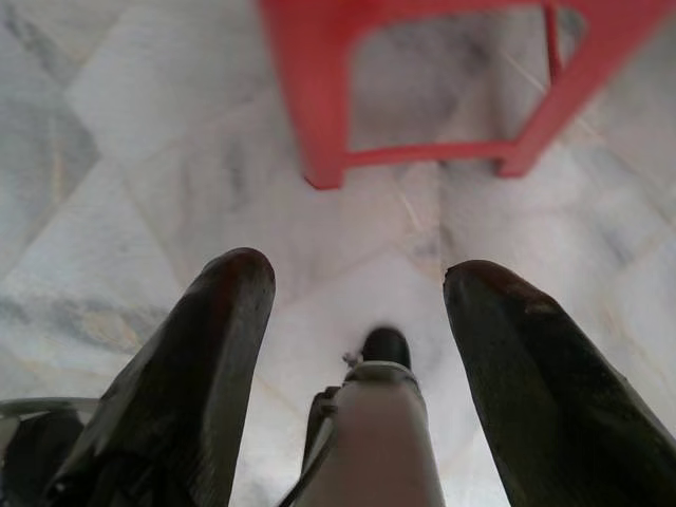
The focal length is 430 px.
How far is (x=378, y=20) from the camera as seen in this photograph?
0.24 meters

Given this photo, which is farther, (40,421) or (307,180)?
(307,180)

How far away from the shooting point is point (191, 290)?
7.8 centimetres

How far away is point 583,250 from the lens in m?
0.65

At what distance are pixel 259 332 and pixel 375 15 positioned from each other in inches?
8.24

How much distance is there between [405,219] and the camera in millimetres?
669

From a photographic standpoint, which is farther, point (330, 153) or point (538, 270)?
point (538, 270)

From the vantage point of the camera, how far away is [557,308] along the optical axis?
0.238 feet

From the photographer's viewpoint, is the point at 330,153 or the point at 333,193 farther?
the point at 333,193

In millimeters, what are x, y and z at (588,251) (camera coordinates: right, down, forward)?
(388, 7, 653)

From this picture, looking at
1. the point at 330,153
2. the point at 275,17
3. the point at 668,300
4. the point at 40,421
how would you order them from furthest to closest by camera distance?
the point at 668,300
the point at 330,153
the point at 40,421
the point at 275,17

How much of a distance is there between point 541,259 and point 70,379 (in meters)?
0.79

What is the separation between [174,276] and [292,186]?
241 mm

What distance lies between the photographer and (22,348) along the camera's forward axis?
2.345 feet

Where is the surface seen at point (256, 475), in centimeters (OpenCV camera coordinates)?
(-12.8, 36.5, 68.1)

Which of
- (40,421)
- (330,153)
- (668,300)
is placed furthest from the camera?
(668,300)

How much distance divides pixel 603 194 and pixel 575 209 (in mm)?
48

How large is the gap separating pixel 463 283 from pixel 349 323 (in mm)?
589

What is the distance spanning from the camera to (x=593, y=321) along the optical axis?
0.65m

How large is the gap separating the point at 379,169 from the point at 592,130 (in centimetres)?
33.1

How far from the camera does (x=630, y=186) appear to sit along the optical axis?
650mm

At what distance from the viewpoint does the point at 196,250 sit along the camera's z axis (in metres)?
0.69

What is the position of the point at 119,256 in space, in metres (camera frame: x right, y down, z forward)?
(-0.357, 0.014, 0.703)
